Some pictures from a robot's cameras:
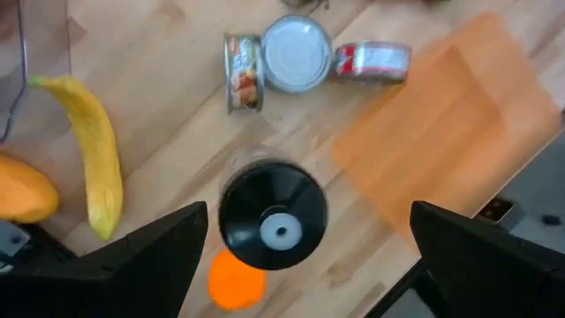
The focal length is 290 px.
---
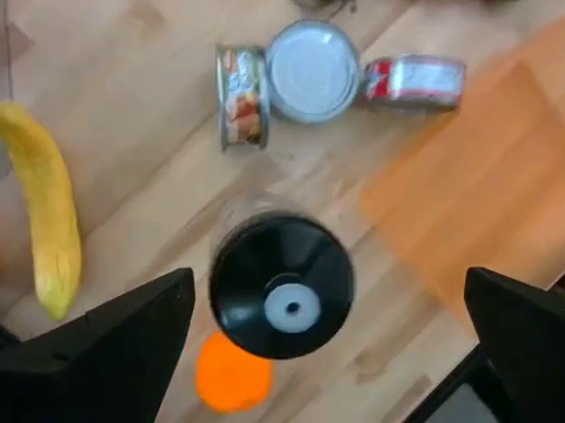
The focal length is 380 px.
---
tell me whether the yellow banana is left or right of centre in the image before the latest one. left
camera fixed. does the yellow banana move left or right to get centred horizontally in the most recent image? right
